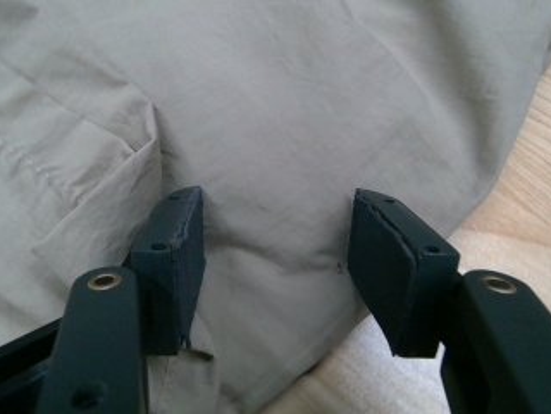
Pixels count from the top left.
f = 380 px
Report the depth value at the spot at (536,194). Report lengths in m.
0.133 meters

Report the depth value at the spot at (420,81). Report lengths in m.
0.137 meters

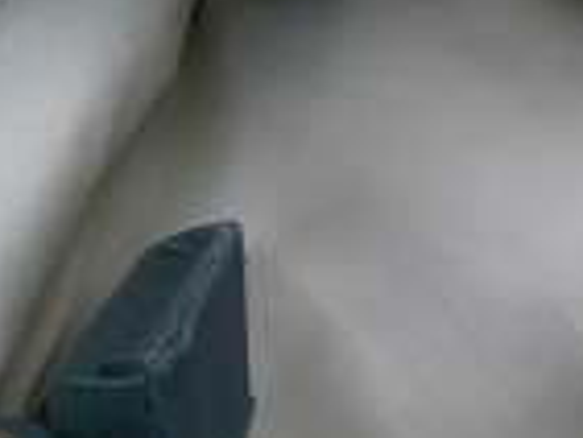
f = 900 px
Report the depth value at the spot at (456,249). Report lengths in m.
0.141 meters

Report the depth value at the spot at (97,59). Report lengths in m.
0.141 meters

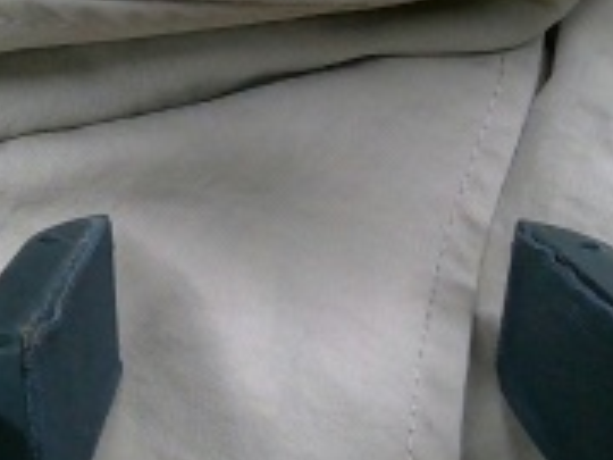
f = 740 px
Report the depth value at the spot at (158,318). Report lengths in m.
0.117 meters

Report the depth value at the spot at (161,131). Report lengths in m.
0.145 meters

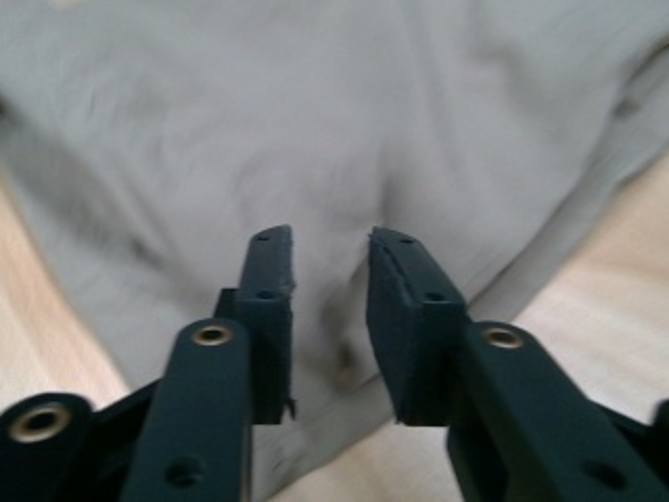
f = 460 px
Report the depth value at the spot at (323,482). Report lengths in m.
0.113 meters

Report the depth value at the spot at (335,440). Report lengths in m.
0.114 meters

